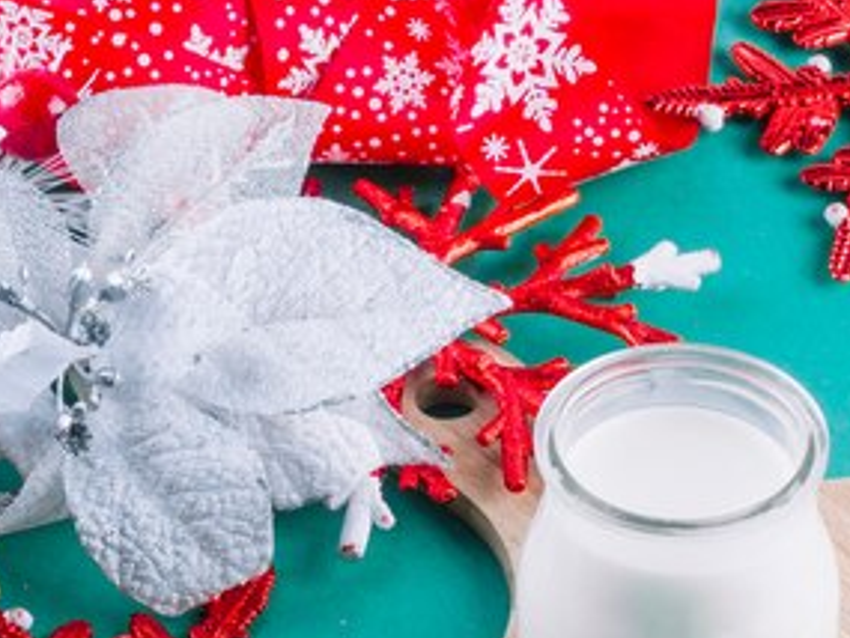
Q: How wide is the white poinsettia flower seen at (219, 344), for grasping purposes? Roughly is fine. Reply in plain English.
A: The width across the white poinsettia flower seen at (219, 344) works out to 113 millimeters.
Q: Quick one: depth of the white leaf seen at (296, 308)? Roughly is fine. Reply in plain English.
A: The depth at the white leaf seen at (296, 308) is 773 millimeters.
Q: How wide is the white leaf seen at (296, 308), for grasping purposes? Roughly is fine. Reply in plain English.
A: For the white leaf seen at (296, 308), the width is 46 millimeters.
